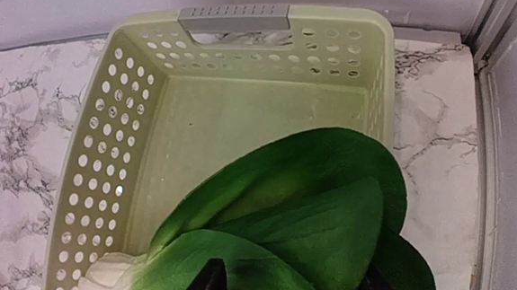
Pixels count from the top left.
Which way and how far, horizontally and vertically, to line the fingers up with the leafy green vegetable at pixel x=308, y=162?
Aiming the tool tip at the leafy green vegetable at pixel x=308, y=162 without moving forward requires 1.1 centimeters to the right and 1.5 centimeters up.
How far ahead, along the approach direction, is the leafy green vegetable at pixel x=308, y=162 from the gripper fingers?
Measured along the approach axis, the fingertips are short of the leafy green vegetable at pixel x=308, y=162 by 4.3 centimeters.
Check whether the basket at pixel x=176, y=106 sits less than 10 centimeters away from the jaw tips. (yes/no)
no
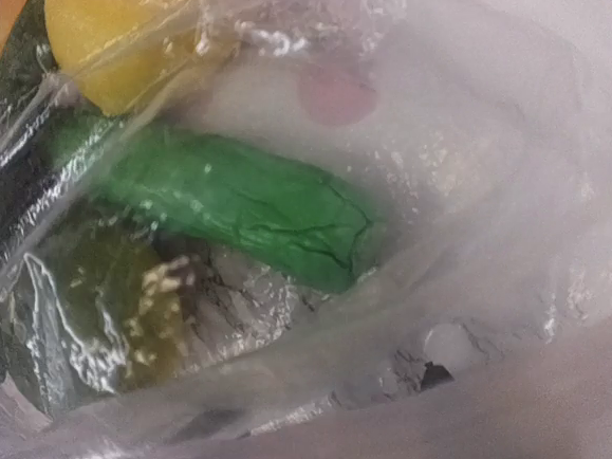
Which way and how far, horizontally and vertically, to line the fingers up with the green pod at pixel x=217, y=189?
Aiming the tool tip at the green pod at pixel x=217, y=189 without moving forward requires 3.1 centimeters to the left and 5.0 centimeters up.
How far ahead, along the approach direction, is the green pod at pixel x=217, y=189 from the gripper fingers?
Measured along the approach axis, the fingertips are short of the green pod at pixel x=217, y=189 by 2.7 centimeters.
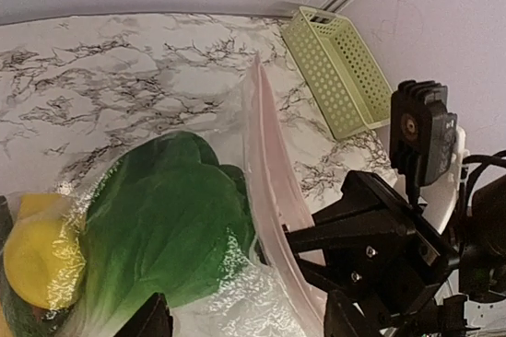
How far ahead, along the approach direction, is the lemon at pixel x=42, y=257 from the gripper fingers?
Measured along the approach axis, the fingertips are short of the lemon at pixel x=42, y=257 by 6.4 centimeters.
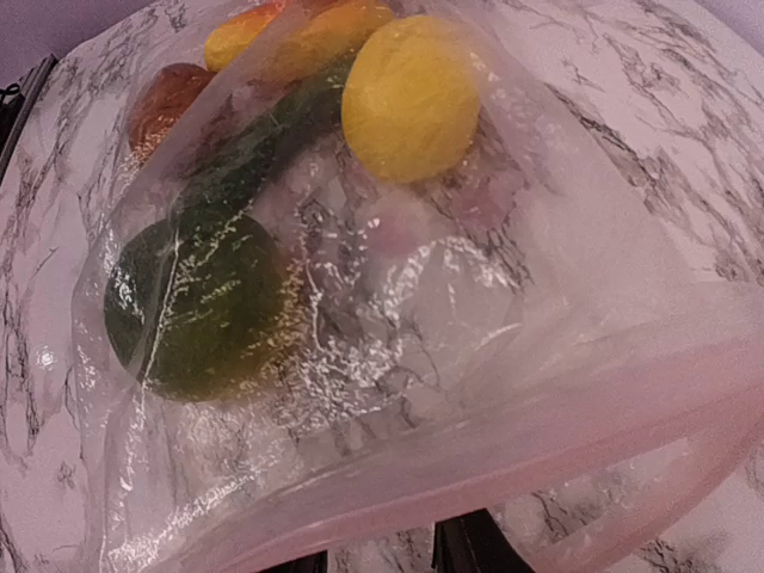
How far ahead, along the approach direction, is the lemon at pixel x=410, y=98 from the gripper fingers?
Measured along the approach axis, the fingertips are short of the lemon at pixel x=410, y=98 by 10.6 centimeters.
